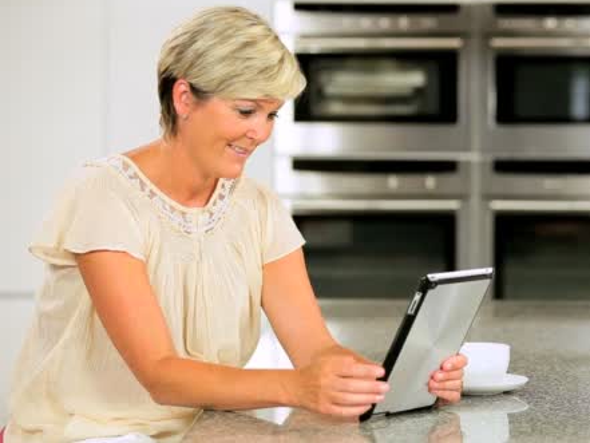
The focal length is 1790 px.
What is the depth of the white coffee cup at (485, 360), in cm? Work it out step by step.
Endpoints: (460, 352), (510, 352)
Physical size ≈ 8.2 cm
Apparent size = 510 - 460 = 50 px
Distance from the camera = focal length * physical size / apparent size = 1790 * 8.2 / 50 = 293.6 cm
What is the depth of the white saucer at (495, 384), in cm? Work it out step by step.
Endpoints: (462, 385), (527, 382)
Physical size ≈ 10.4 cm
Apparent size = sqrt((527 - 462)^2 + (385 - 382)^2) = 65 px
Distance from the camera = focal length * physical size / apparent size = 1790 * 10.4 / 65 = 286.4 cm
